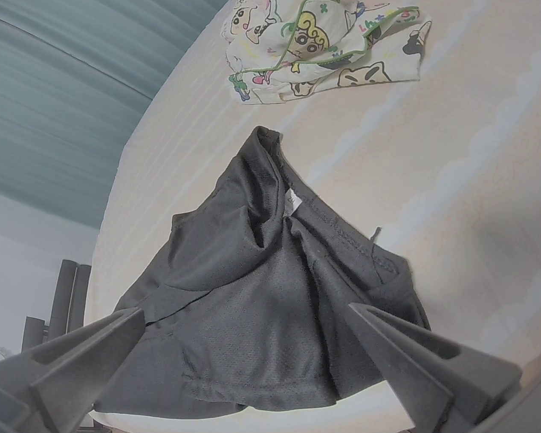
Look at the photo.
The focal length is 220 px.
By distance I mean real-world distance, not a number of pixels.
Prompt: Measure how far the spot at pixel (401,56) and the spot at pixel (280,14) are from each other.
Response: Best guess: 117 millimetres.

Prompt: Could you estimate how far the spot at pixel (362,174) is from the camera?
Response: Around 150 millimetres.

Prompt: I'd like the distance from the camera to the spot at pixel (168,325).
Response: Depth: 214 millimetres.

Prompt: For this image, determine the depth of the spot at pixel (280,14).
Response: Its depth is about 163 millimetres.

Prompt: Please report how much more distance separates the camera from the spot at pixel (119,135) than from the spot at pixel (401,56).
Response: Roughly 1323 millimetres farther from the camera.

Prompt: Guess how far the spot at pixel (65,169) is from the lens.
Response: Depth: 1467 millimetres.

